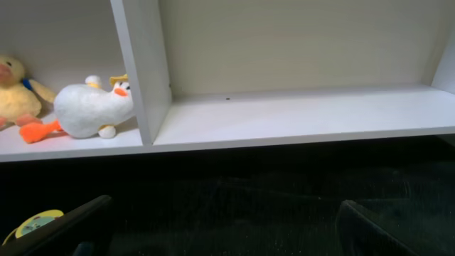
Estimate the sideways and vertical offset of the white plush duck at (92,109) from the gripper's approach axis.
It's 186 millimeters left and 51 millimeters down.
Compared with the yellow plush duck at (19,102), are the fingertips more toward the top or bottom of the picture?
The fingertips are closer to the bottom edge than the yellow plush duck at (19,102).
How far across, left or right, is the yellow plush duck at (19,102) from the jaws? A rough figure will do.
Best guess: 344 millimeters left.
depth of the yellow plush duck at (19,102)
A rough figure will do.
Somewhere near 378 millimeters.
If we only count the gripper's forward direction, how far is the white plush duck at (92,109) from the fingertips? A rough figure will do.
214 millimeters in the pointing direction.
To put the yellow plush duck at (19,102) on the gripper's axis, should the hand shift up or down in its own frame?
Move the gripper down.
